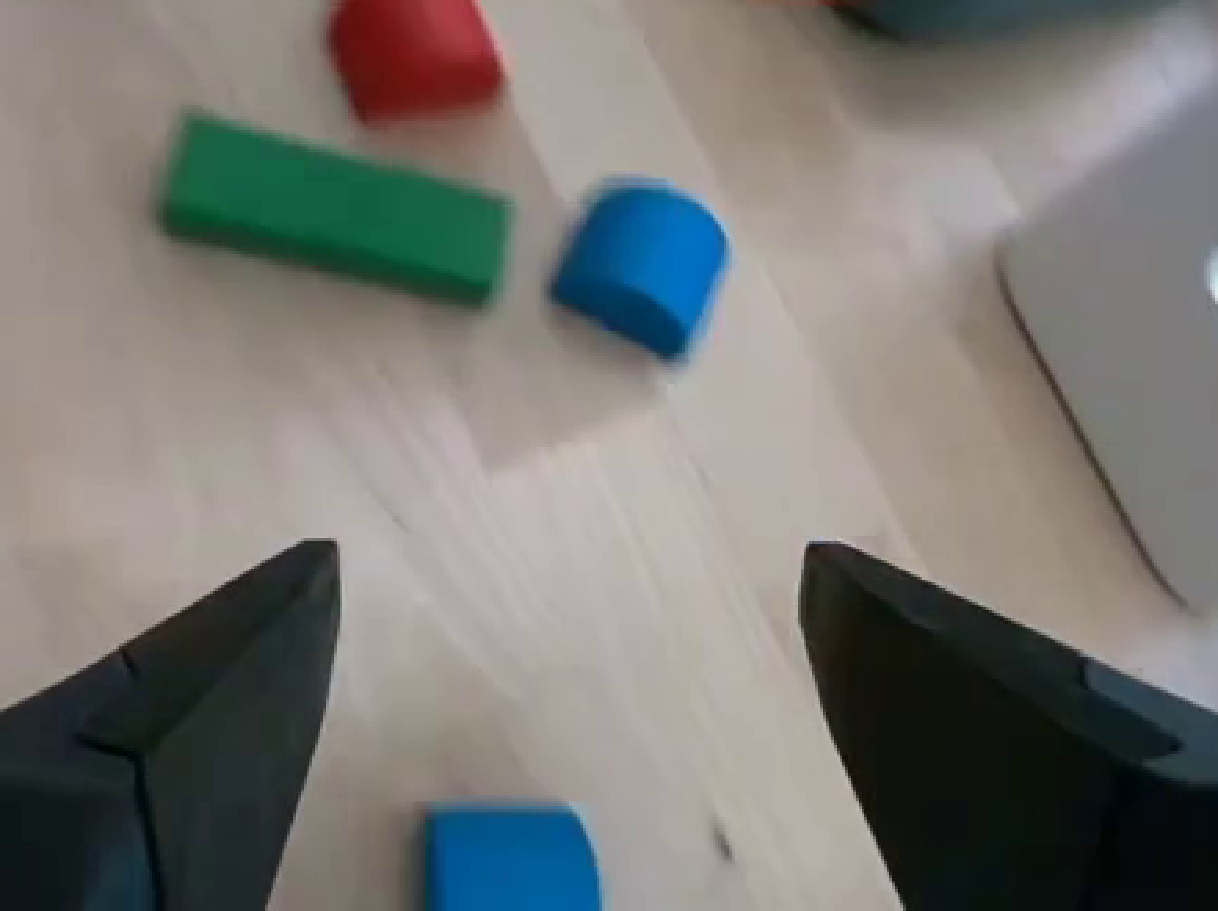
**Question:** Which way, left or right, should the green bar be dragged across the image to reach the blue cylinder?
**Answer:** Right.

**Question:** Which horizontal direction does the blue cylinder take toward the red block seen at (412, 37) in this image, right or left?
**Answer:** Left.

**Question:** Relative to where the red block seen at (412, 37) is in the frame, is the blue cylinder up or down?
**Answer:** Down.

**Question:** Looking through the camera, how would the green bar seen at (335, 205) have to move, left/right, up/down and forward/back, to end up at the small blue block seen at (509, 865)?
**Answer:** Right: 0.036 meters, down: 0.124 meters, back: 0.033 meters.

